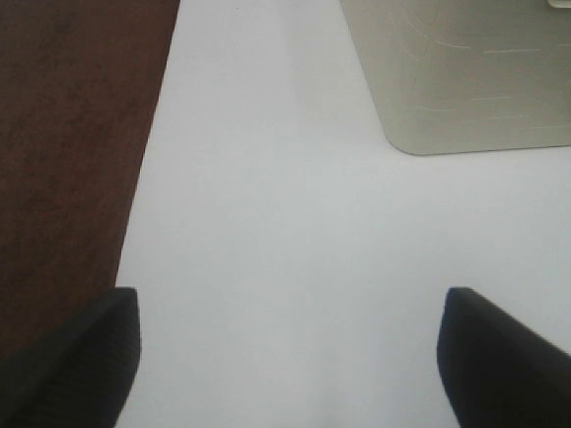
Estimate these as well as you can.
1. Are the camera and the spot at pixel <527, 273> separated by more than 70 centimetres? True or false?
False.
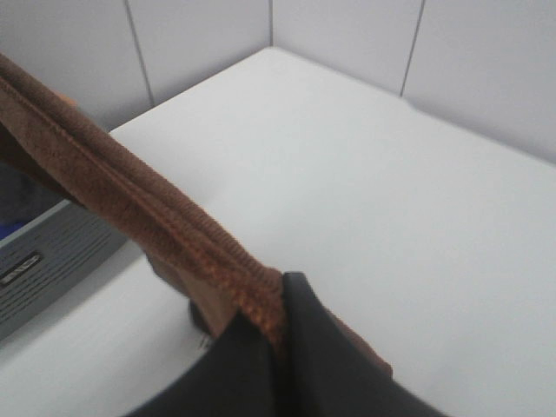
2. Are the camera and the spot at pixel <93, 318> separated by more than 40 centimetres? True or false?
True.
